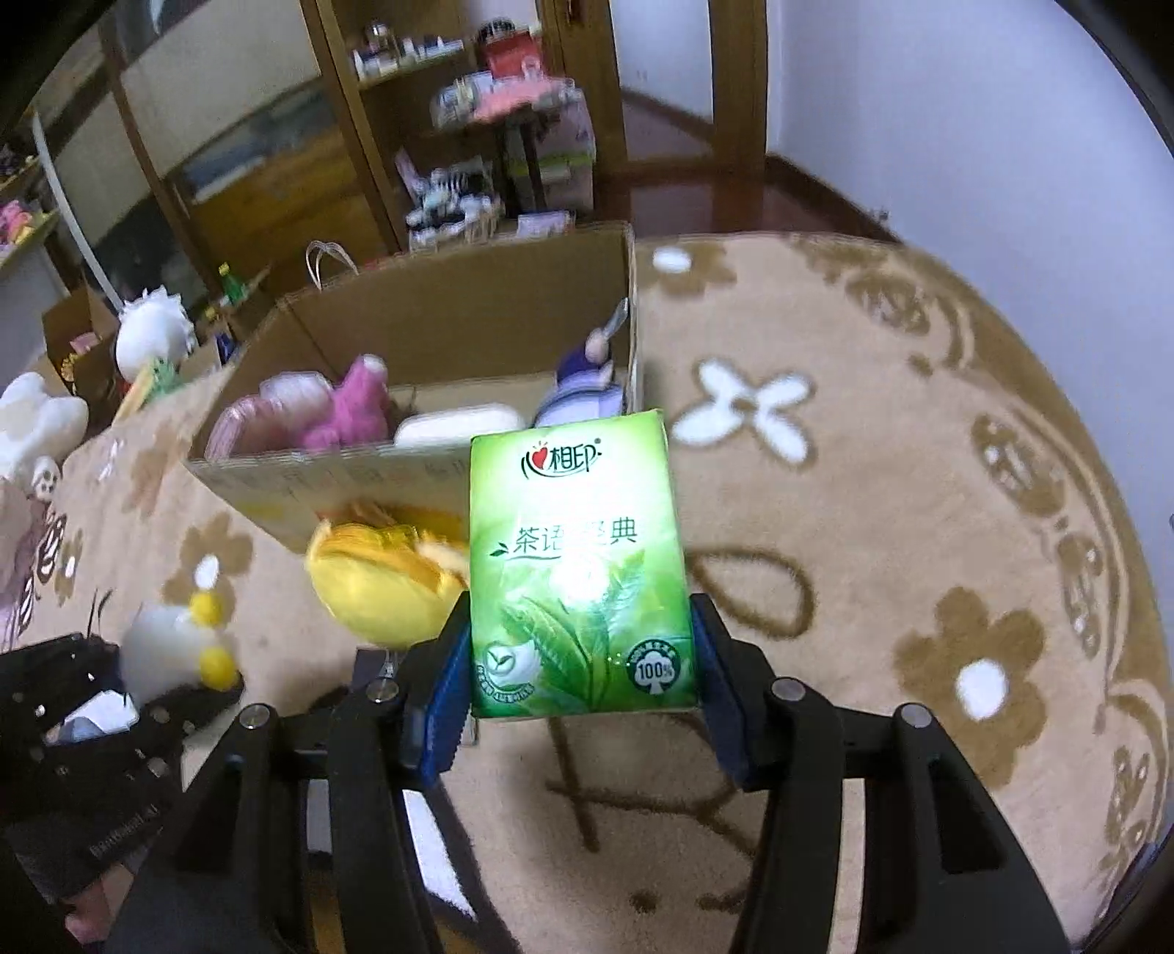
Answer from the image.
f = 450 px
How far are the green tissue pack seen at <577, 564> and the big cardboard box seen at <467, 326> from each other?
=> 22.3 cm
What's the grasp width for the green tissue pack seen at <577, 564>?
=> 4.9 cm
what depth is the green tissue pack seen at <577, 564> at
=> 9.9 cm
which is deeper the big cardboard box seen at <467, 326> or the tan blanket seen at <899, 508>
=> the big cardboard box
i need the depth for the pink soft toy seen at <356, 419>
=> 25.2 cm
